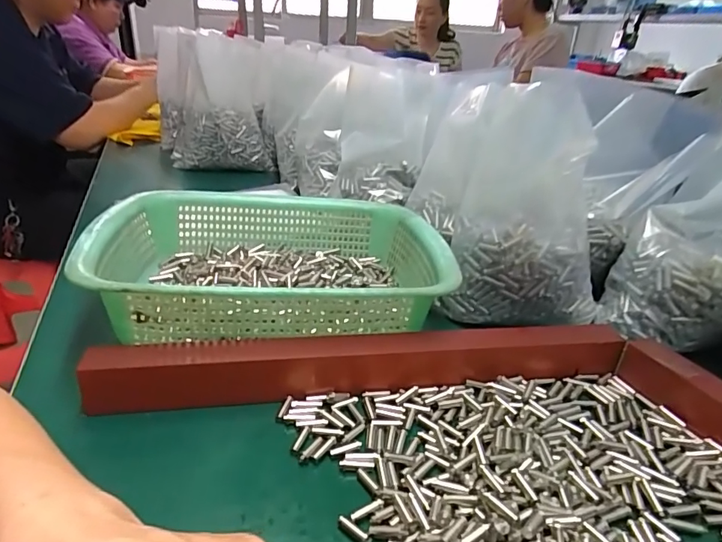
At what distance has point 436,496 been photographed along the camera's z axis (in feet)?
0.880

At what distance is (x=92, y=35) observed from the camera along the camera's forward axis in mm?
1928

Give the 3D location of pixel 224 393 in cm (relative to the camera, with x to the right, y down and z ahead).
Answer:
(-9.5, 8.6, 32.7)

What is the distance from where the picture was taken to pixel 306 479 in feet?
0.950

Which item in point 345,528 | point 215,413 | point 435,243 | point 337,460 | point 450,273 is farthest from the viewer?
point 435,243

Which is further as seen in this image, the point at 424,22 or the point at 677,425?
the point at 424,22

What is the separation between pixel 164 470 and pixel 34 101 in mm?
1005

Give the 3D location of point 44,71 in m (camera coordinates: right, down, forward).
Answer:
(-0.656, -0.414, 0.972)

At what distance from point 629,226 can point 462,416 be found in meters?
0.266

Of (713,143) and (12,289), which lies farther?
(12,289)

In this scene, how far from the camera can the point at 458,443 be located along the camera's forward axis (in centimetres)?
30.6

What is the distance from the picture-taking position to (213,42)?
0.864 m

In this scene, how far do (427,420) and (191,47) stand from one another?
79.2 cm

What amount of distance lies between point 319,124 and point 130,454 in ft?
1.809

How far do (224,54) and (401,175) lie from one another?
0.496 meters

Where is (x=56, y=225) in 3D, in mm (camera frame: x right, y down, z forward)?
(-722, -108, 1115)

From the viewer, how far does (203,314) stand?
338 millimetres

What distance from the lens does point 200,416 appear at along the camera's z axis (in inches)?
12.65

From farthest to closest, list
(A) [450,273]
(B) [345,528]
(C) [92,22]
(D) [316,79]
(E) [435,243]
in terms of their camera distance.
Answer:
(C) [92,22]
(D) [316,79]
(E) [435,243]
(A) [450,273]
(B) [345,528]

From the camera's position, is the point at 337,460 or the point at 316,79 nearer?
the point at 337,460

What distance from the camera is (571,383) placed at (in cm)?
37.0

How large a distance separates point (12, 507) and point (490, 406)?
272 millimetres

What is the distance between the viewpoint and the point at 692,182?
0.416m
